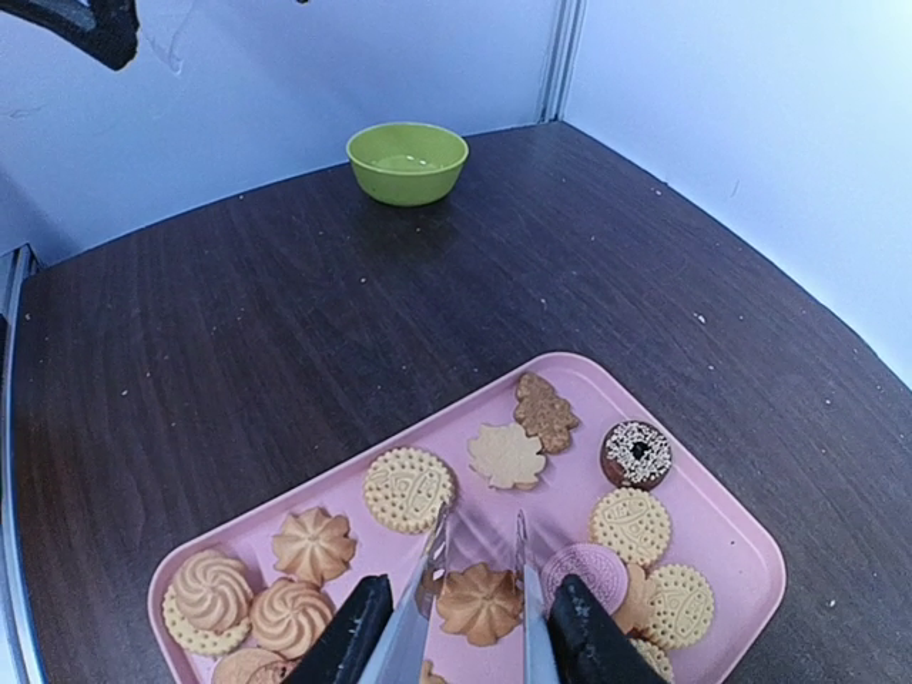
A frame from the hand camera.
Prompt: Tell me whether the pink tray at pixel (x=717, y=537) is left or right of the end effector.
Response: That's right.

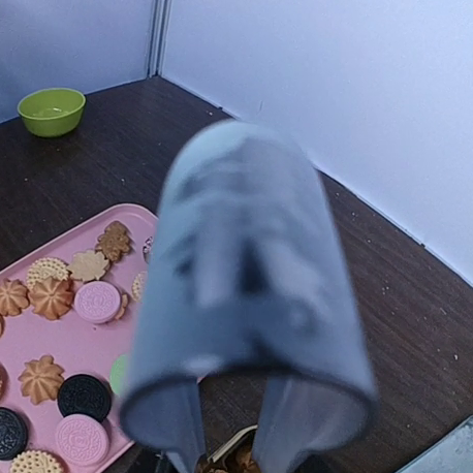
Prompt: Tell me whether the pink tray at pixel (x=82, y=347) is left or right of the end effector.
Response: That's left.

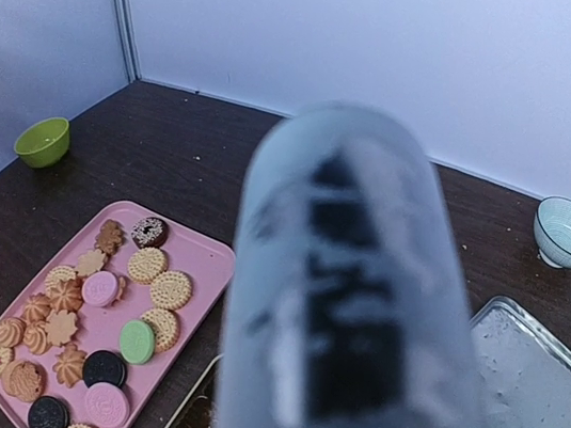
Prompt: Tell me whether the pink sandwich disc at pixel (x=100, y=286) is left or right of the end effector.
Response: That's left.

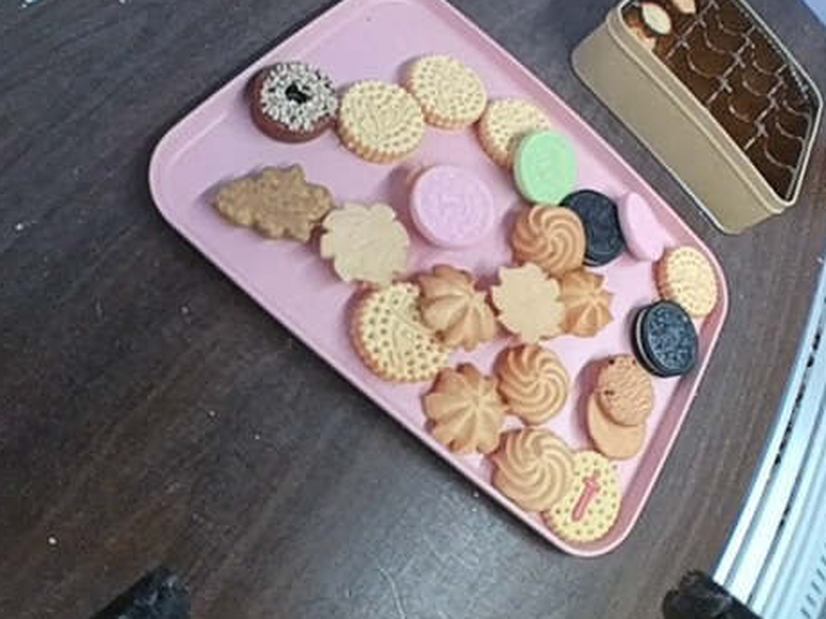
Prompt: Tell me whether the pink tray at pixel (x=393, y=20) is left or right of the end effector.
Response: That's left.

